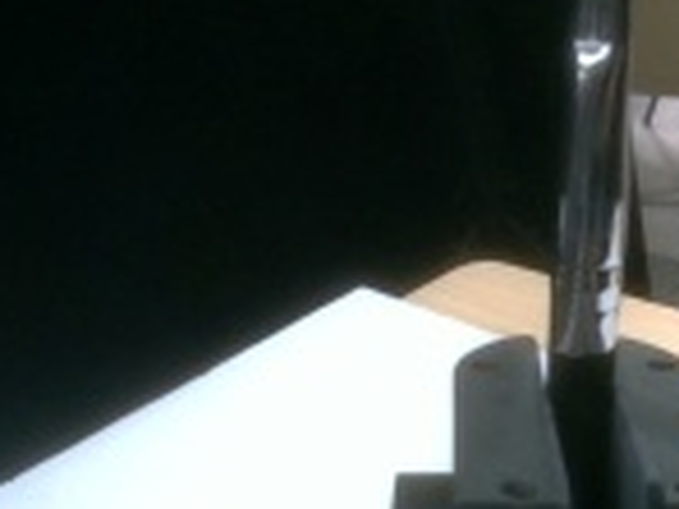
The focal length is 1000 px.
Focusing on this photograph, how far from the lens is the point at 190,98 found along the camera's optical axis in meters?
1.310

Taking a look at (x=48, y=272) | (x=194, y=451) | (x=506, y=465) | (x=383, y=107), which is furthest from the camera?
(x=383, y=107)

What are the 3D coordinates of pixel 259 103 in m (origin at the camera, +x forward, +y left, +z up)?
(1.358, 0.099, 0.195)

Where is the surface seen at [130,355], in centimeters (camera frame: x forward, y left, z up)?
(131.4, 26.1, -13.2)

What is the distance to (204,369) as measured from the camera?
137.2 cm

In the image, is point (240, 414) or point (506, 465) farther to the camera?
point (240, 414)

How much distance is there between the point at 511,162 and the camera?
150.9cm

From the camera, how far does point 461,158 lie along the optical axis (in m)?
1.539

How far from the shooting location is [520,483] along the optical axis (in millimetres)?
79

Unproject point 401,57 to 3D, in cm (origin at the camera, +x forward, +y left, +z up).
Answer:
(145.4, -9.4, 27.8)

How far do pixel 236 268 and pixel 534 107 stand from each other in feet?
1.569

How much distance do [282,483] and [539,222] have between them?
43.49 inches

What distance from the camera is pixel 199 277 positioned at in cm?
135.0

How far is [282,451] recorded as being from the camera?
0.507 metres

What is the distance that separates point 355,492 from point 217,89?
939 millimetres

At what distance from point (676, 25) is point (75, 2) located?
1005mm

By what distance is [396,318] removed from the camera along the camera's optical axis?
1.982 ft

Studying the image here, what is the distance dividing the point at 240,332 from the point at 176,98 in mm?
320

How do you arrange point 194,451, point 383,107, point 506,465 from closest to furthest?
1. point 506,465
2. point 194,451
3. point 383,107

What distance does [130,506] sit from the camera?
0.499m

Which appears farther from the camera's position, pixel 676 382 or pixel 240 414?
pixel 240 414

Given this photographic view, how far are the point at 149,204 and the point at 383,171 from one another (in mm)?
351
